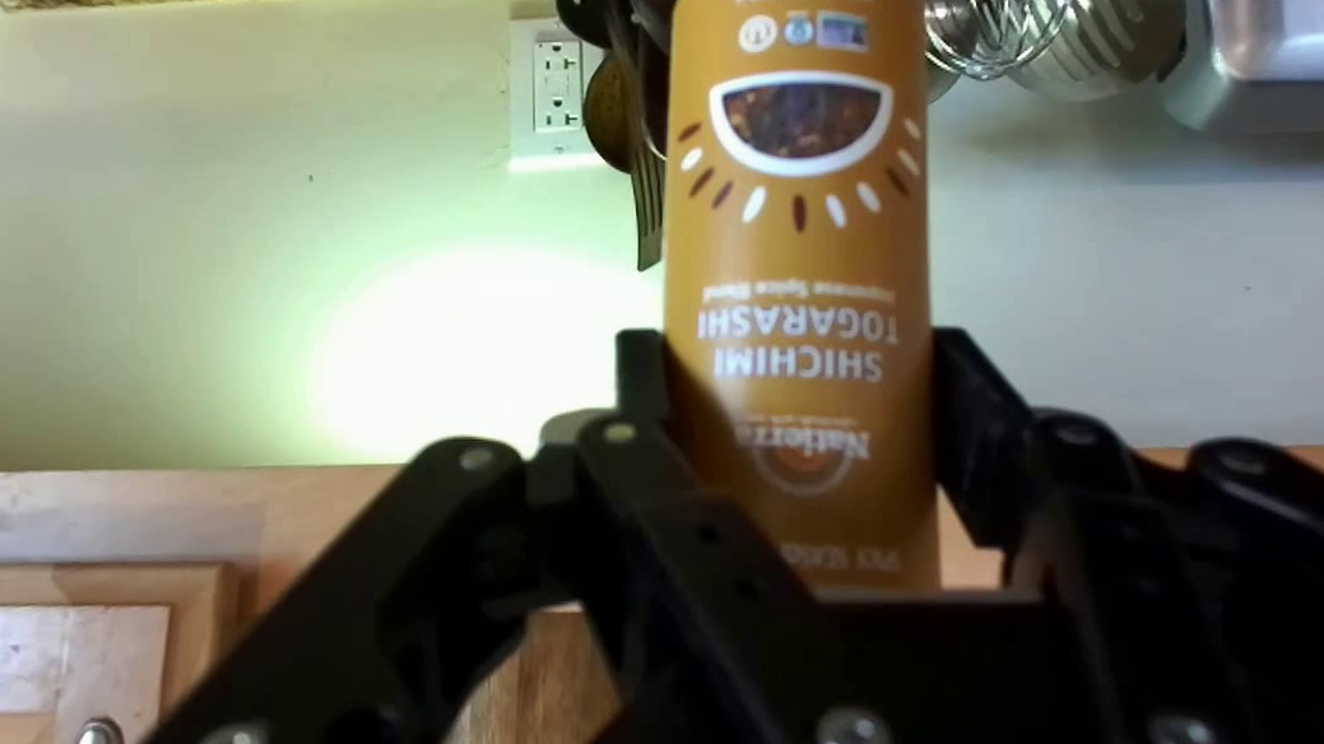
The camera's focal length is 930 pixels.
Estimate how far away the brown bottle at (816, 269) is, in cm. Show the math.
Real size ≈ 4.4 cm
Endpoints: (664, 273), (928, 267)
Size in pixels = √((928 − 664)² + (273 − 267)²) = 264 px
Depth = focal length × real size / size in pixels = 930 × 4.4 / 264 = 15.5 cm
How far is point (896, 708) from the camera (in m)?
0.074
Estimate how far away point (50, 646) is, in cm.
24.4
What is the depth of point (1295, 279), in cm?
56.6
